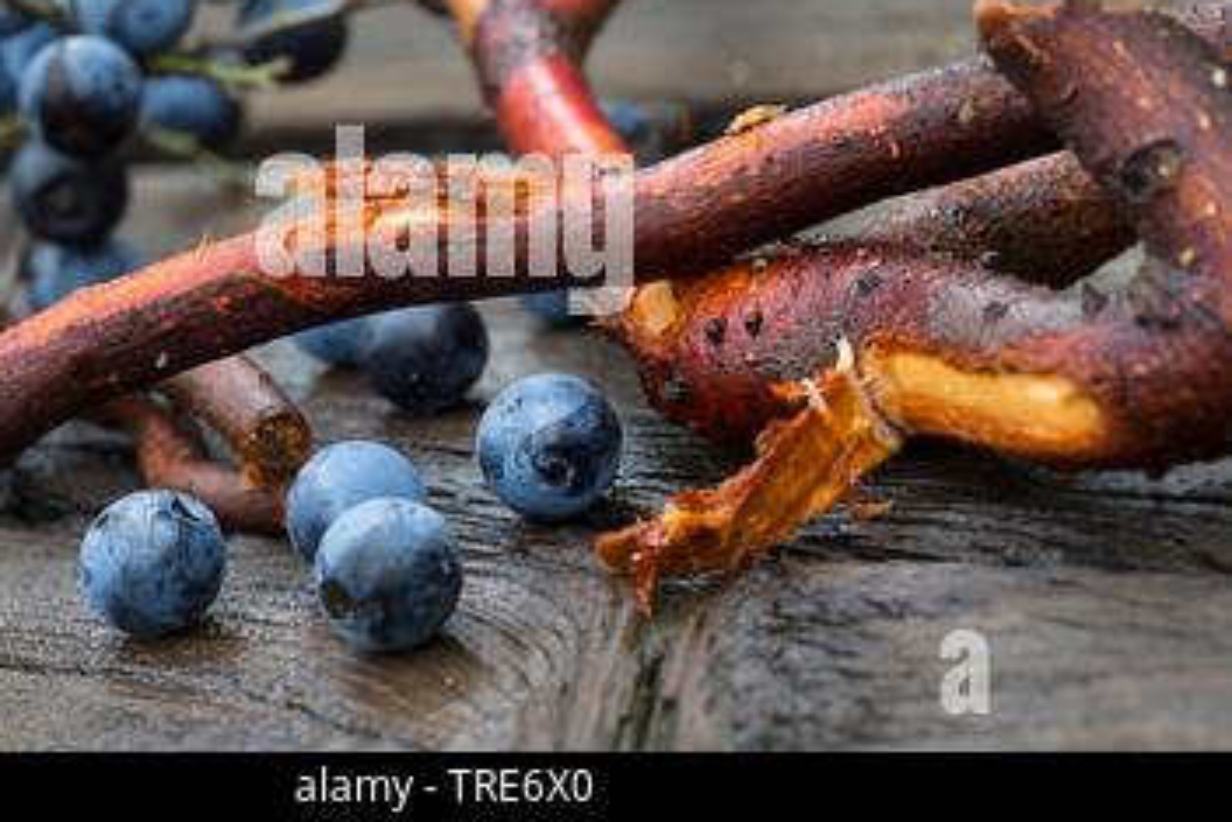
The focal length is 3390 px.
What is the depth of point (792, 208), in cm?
27.2
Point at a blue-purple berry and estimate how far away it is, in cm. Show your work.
Position in the image: (386, 575)
Edges: (372, 652), (404, 501)
Apparent size = sqrt((404 - 372)^2 + (652 - 501)^2) = 154 px
True size: about 1.2 cm
Depth = focal length * true size / apparent size = 3390 * 1.2 / 154 = 26.4 cm
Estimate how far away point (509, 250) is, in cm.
27.5
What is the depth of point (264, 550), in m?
0.296
